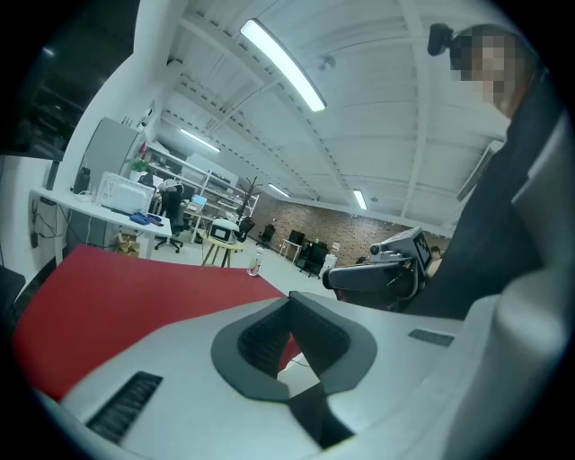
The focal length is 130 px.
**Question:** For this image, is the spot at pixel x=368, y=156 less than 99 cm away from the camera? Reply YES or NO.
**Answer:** NO.

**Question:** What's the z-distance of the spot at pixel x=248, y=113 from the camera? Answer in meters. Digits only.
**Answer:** 2.080

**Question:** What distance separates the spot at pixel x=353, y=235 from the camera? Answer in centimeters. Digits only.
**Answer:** 435.1

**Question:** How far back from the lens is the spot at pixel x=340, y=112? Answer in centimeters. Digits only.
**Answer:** 153.9

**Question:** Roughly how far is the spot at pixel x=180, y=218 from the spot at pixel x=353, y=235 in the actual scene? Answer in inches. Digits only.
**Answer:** 186.4

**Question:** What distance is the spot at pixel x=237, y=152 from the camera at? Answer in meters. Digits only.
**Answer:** 3.853

